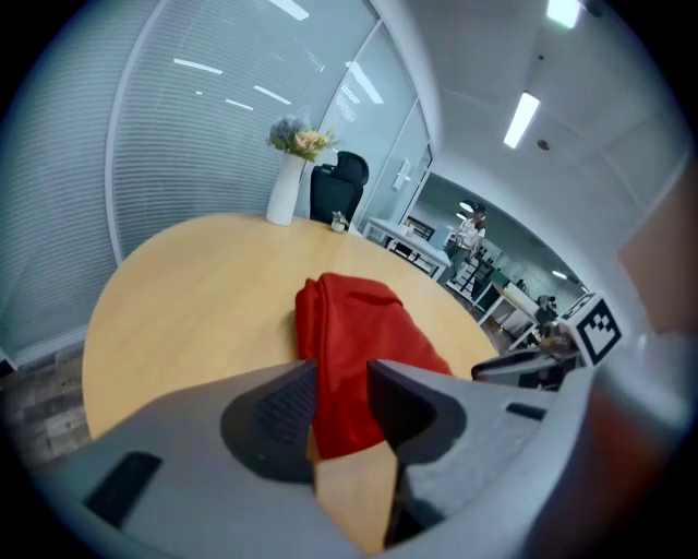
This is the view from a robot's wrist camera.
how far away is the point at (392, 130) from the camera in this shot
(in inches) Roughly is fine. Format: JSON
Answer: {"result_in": 54}
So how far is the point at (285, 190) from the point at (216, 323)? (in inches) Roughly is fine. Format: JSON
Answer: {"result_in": 19}
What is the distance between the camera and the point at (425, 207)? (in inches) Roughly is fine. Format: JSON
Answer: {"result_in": 138}
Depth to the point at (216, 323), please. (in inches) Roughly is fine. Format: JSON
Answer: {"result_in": 7}
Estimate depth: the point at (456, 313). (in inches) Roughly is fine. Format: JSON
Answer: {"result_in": 20}
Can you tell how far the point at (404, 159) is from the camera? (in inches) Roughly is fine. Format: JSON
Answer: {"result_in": 77}
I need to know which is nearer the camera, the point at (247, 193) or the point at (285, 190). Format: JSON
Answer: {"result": "point at (285, 190)"}
